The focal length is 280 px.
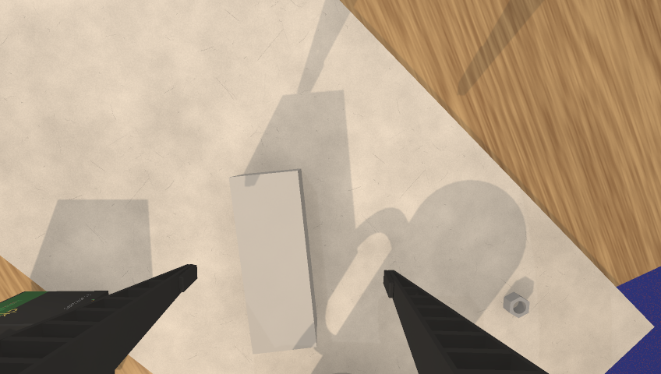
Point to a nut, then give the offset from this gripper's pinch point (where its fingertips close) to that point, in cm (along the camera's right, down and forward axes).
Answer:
[519, 308], offset (18.0, 5.2, 7.5)

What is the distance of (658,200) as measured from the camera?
232mm

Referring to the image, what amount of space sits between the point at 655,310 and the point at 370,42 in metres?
1.588

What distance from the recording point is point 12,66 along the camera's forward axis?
19.9 cm

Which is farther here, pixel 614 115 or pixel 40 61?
pixel 614 115

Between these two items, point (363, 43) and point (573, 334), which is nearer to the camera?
point (363, 43)

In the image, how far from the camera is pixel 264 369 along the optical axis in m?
0.232

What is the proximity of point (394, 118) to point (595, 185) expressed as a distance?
0.177 meters

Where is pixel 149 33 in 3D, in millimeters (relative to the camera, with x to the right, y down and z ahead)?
(-131, -111, 201)

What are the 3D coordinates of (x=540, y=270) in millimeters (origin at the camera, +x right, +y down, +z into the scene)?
(175, 70, 232)

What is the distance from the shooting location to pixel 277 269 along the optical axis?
0.187 metres

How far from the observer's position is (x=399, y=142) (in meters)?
0.216

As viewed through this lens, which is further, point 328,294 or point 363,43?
point 328,294

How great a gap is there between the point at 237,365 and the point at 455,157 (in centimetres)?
24.6

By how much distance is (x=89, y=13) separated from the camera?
0.648ft

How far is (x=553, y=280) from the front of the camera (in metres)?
0.233

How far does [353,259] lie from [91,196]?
0.679 feet

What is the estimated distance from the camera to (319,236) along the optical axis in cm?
22.1

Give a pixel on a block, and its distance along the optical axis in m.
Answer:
(275, 259), 0.186 m
